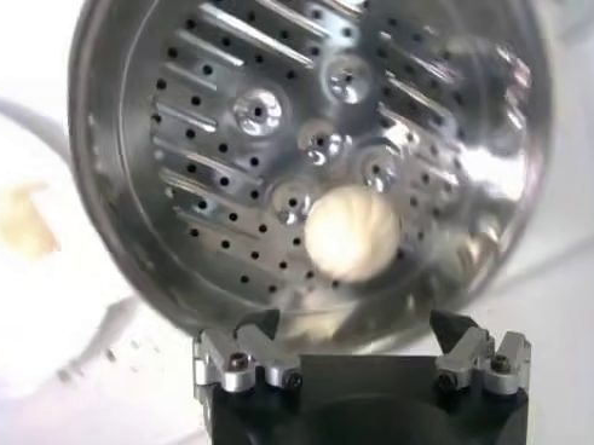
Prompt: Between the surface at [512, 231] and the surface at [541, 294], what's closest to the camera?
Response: the surface at [512, 231]

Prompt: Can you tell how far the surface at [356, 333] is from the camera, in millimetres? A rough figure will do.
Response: 290 millimeters

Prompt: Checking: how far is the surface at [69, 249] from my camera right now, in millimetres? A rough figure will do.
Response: 438 millimeters

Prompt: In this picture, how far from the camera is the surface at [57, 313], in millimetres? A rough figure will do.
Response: 456 millimeters

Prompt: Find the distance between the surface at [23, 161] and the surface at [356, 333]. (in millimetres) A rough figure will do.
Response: 354 millimeters

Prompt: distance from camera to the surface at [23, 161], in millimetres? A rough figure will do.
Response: 404 millimeters

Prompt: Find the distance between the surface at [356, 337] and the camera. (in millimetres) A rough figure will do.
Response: 286 millimeters

